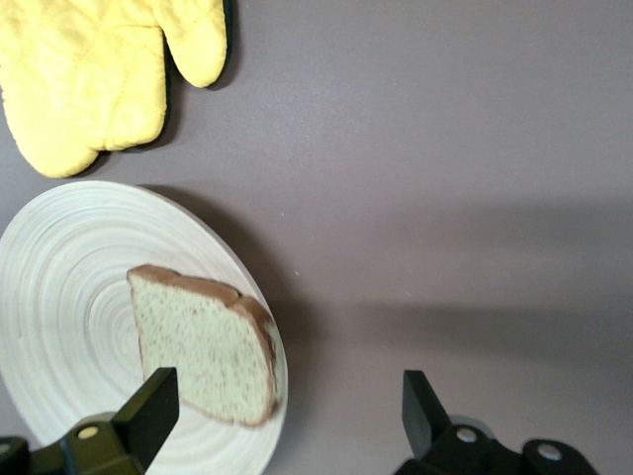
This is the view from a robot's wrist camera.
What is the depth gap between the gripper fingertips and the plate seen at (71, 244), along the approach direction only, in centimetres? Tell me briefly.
Looks like 16.7 cm.
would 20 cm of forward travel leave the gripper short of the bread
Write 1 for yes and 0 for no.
0
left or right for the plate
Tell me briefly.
My answer: left.
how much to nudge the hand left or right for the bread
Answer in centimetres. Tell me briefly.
Should be 7.3 cm to the left.
